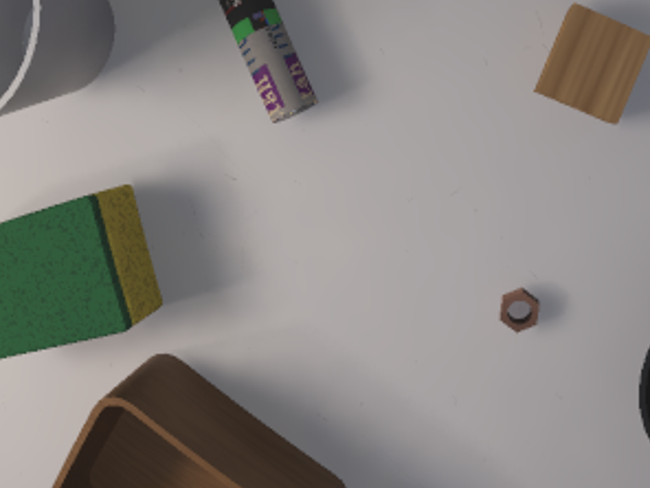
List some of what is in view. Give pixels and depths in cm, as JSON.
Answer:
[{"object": "battery", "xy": [262, 38], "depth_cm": 28.7}, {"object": "nut", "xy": [525, 319], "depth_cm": 30.2}, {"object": "block", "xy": [594, 64], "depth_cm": 25.9}]

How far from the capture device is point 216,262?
1.089ft

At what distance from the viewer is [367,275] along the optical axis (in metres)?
0.32

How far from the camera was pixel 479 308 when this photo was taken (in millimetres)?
310

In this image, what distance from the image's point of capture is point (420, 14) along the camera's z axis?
0.957ft

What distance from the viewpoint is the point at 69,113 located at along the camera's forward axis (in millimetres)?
334
